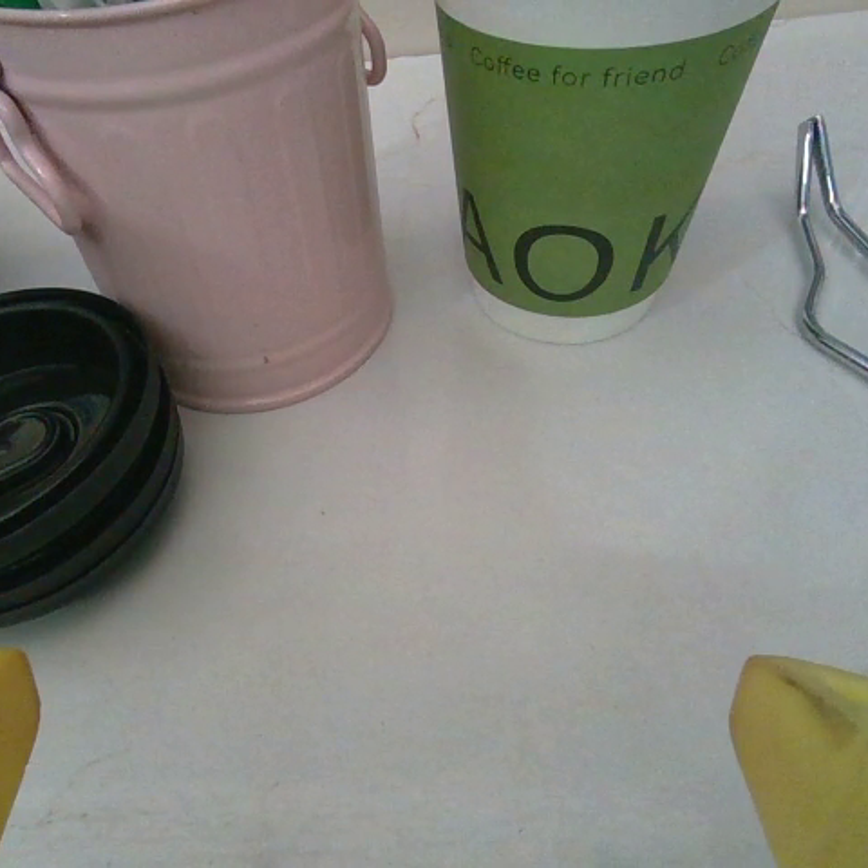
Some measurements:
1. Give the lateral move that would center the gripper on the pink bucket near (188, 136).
Left: 0.043 meters
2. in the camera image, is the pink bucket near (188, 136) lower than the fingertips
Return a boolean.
False
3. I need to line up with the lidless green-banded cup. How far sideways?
Right: 0.046 meters
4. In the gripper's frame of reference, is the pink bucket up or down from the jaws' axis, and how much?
Up: 0.061 meters
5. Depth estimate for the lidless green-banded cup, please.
0.158 meters
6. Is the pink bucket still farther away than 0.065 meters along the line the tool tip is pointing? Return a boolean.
True
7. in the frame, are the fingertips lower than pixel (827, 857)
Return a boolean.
False
